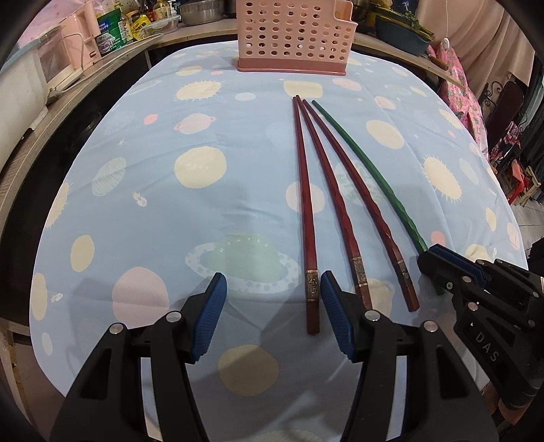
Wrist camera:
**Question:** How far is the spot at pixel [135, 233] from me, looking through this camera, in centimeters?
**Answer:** 13.4 centimetres

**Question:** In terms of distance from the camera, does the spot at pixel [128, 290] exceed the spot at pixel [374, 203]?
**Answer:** No

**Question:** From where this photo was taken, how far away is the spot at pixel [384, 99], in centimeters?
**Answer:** 24.9 centimetres

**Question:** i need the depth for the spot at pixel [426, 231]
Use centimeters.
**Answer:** 14.7 centimetres

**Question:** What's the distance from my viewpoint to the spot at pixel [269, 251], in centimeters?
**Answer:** 13.5 centimetres

